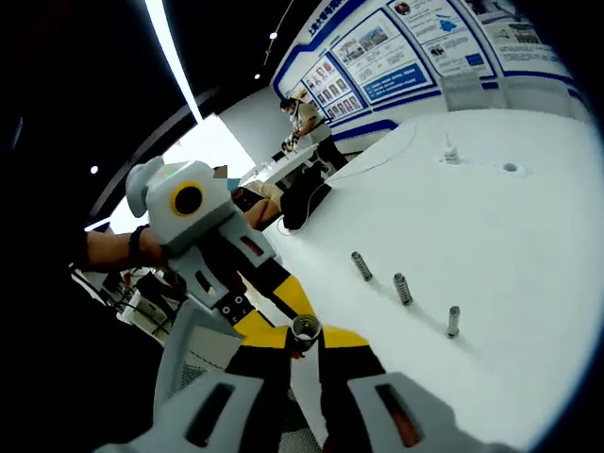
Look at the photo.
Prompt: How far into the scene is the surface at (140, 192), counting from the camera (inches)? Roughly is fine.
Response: ~4 inches

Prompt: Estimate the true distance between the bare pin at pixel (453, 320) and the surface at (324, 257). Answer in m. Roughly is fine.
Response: ~0.31 meters

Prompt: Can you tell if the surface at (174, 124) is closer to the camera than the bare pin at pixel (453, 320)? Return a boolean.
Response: false

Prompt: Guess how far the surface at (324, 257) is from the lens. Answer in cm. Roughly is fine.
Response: ~43 centimeters

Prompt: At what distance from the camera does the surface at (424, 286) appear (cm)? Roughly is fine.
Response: ~24 centimeters

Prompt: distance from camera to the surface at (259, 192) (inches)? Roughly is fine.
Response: ~49 inches

